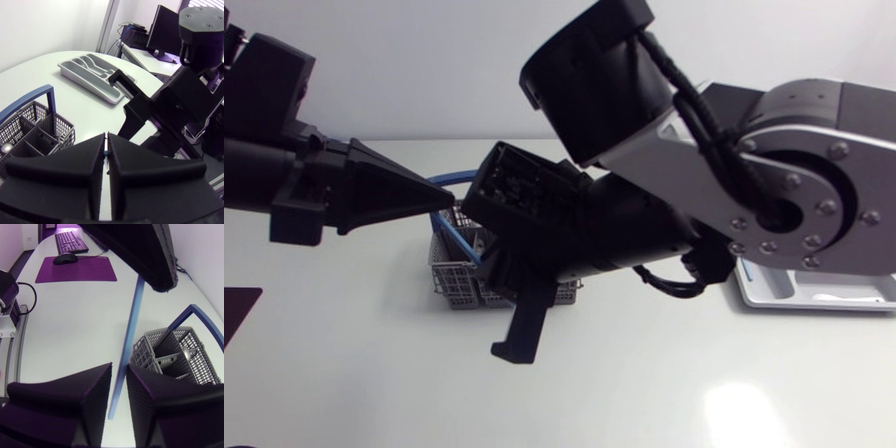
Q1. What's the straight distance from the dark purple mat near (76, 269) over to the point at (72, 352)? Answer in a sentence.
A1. The vector from the dark purple mat near (76, 269) to the point at (72, 352) has a length of 40.9 cm.

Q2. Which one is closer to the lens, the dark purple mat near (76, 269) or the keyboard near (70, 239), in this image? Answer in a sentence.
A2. Of the dark purple mat near (76, 269) and the keyboard near (70, 239), the shallower in depth is the dark purple mat.

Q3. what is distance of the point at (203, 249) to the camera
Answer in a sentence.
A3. Looking through the camera, the point at (203, 249) is about 61.6 cm away.

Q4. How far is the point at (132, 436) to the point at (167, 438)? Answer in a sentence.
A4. Measured point to point, the point at (132, 436) and the point at (167, 438) are 30.9 cm apart.

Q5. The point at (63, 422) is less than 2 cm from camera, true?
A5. no

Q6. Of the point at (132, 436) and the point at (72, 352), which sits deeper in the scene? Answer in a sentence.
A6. Of the point at (132, 436) and the point at (72, 352), the one with the larger depth is the point at (72, 352).

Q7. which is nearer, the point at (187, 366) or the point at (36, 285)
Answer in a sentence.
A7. Of the point at (187, 366) and the point at (36, 285), the lower depth value goes to the point at (187, 366).

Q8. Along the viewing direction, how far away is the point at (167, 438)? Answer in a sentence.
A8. From where the picture was taken, the point at (167, 438) is about 3.0 cm away.

